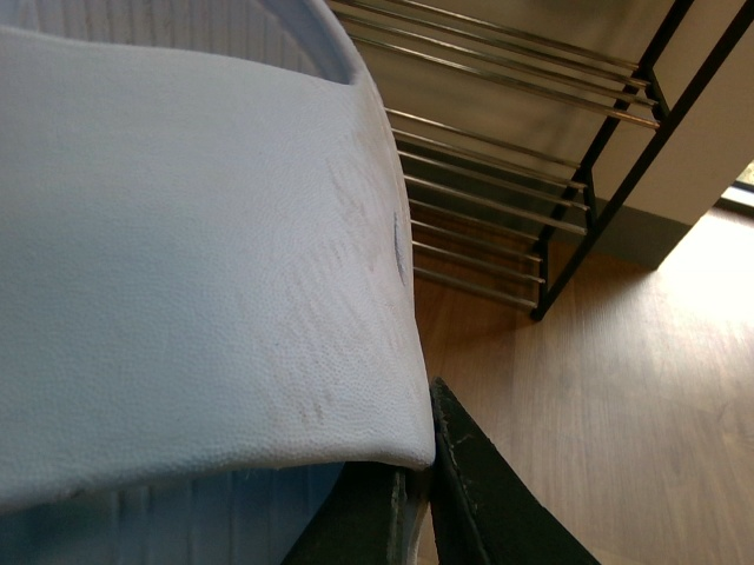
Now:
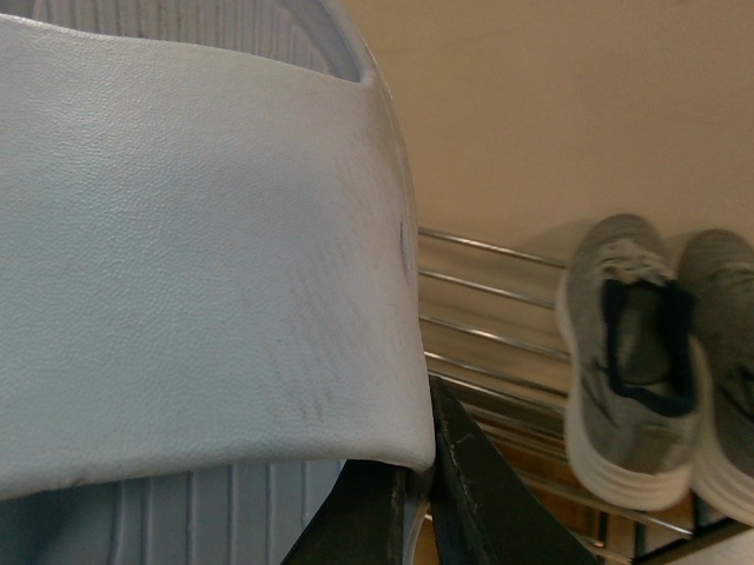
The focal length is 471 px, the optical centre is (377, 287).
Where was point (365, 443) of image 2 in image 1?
moved
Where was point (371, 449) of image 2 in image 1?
moved
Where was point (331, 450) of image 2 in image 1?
moved
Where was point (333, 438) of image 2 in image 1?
moved
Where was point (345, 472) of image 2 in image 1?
on the gripper
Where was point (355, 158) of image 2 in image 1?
moved
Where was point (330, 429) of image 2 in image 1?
moved
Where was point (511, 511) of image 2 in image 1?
on the gripper
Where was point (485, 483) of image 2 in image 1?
on the gripper
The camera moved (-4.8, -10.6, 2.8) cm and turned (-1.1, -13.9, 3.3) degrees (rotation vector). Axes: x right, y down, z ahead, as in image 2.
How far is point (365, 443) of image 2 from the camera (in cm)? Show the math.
Match in image 1: it moved, so can't triangulate
Depth ≈ 6.7 cm
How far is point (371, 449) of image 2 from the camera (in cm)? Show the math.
Match in image 1: it moved, so can't triangulate
Depth ≈ 6.8 cm
